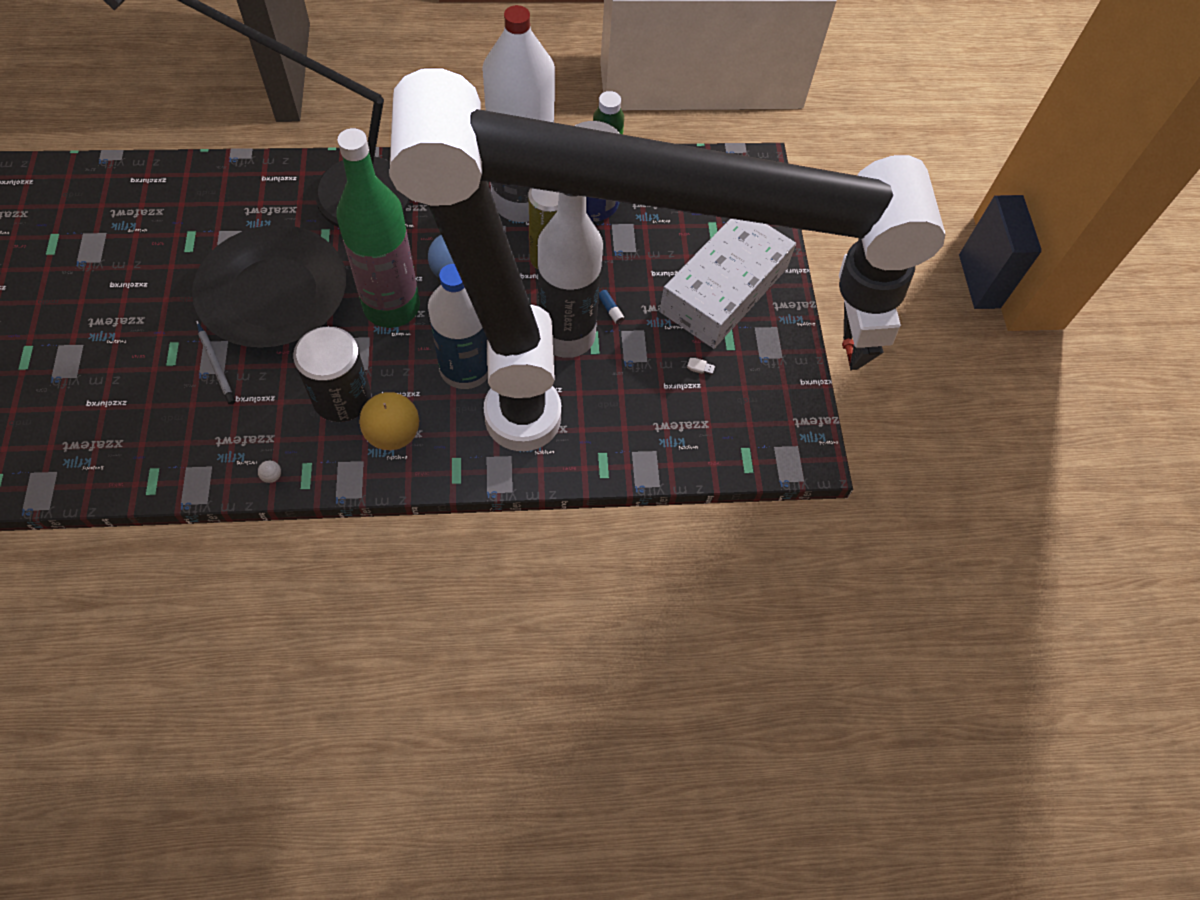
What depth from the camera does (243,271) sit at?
1315 mm

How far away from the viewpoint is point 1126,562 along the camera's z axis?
6.972ft

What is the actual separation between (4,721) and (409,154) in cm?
165.1

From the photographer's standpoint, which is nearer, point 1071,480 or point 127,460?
point 127,460

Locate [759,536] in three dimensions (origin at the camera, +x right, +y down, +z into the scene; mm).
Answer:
(345, 187, 2109)

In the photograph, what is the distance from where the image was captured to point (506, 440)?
1.196 metres

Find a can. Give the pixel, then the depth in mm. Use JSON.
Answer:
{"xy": [332, 373], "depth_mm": 1128}

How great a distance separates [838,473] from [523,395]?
0.415 m

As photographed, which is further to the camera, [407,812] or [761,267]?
[407,812]

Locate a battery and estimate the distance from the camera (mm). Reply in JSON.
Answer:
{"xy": [611, 307], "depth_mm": 1307}

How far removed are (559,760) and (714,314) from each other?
3.330 ft

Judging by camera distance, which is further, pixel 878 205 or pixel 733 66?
pixel 733 66

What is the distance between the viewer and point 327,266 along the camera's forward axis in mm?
1314

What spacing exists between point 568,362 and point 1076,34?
2439 mm

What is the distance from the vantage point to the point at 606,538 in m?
2.089

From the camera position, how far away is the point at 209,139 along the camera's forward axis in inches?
99.86

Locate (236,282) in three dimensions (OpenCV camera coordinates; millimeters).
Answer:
(-487, -224, 1306)

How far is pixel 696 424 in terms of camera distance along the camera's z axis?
124.8 centimetres

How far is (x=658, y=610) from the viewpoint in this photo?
2.022 m
